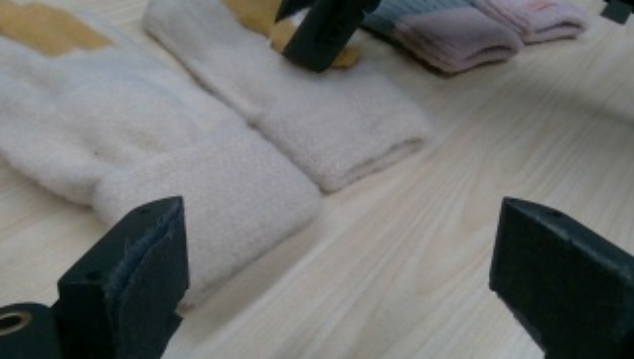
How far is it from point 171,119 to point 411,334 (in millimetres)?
125

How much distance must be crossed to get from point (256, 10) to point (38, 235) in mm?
176

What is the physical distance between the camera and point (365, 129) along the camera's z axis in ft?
0.657

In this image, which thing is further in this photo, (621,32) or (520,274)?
(621,32)

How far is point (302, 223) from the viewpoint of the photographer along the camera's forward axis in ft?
0.547

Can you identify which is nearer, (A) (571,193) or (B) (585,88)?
(A) (571,193)

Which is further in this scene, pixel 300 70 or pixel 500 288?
pixel 300 70

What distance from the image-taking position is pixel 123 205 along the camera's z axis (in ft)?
0.470

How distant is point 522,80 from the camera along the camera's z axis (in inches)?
11.37

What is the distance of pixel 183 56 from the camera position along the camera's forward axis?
0.778ft

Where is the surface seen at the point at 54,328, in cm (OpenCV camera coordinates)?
(-3.8, 2.1, 5.9)

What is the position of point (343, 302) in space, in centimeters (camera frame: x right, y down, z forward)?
(1.0, 4.5, 15.8)

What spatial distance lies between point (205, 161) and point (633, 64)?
33.8 cm

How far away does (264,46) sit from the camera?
0.783 ft

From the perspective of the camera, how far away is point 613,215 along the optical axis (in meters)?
0.216

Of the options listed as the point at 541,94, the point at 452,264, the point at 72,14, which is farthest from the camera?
the point at 541,94

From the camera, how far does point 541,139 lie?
0.248m

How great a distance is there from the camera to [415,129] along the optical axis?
0.207 metres

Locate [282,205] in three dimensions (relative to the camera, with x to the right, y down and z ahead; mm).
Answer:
(-13, 10, 163)

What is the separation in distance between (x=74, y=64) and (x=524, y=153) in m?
0.229

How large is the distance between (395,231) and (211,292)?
0.081 meters

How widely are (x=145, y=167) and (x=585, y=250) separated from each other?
13.8cm

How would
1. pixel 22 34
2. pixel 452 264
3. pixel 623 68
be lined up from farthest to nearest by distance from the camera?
pixel 623 68 → pixel 22 34 → pixel 452 264
